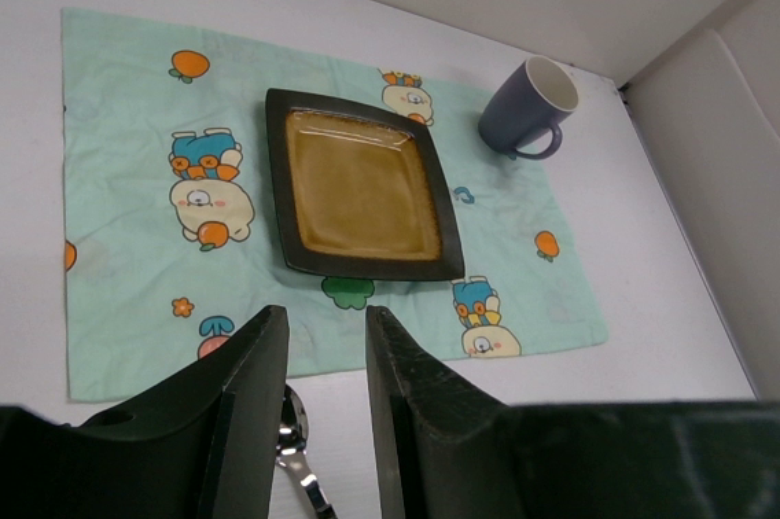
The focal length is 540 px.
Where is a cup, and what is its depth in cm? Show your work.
Location: (528, 107)
Endpoints: (508, 154), (554, 63)
Apparent size = √((554 − 508)² + (154 − 63)²) = 102 px
True size ≈ 11.6 cm
Distance = focal length × true size ÷ apparent size = 540 × 11.6 ÷ 102 = 61.4 cm
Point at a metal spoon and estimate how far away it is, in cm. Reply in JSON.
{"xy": [293, 420], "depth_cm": 38.9}
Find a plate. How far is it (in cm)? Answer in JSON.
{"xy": [360, 187], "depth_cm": 53.7}
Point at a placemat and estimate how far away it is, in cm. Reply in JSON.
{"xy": [173, 254], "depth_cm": 42.4}
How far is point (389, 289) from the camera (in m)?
0.506
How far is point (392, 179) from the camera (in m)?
0.563
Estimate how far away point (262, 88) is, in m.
0.541
